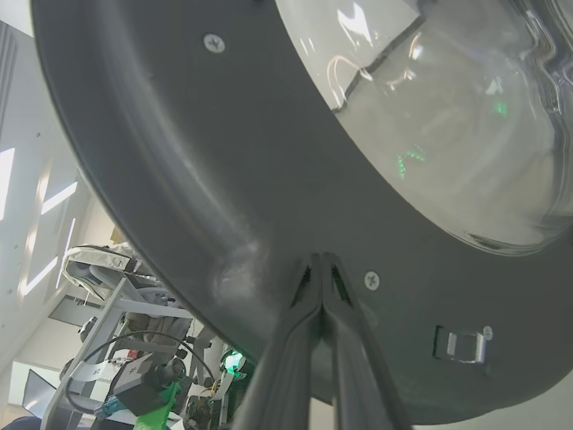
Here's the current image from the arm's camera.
distance from camera to the point at [378, 322]: 12.2 centimeters.
viewer distance to the point at [224, 131]: 11.4 centimeters.
the point at [219, 295] z-depth: 11.9 centimeters.
range the point at [233, 236] to the point at [415, 312]: 8.4 centimeters.
the point at [139, 106] distance from the point at [187, 233]: 5.1 centimeters.
the point at [415, 312] range from camera: 12.5 centimeters.
distance camera to the point at [187, 233]: 12.2 centimeters.
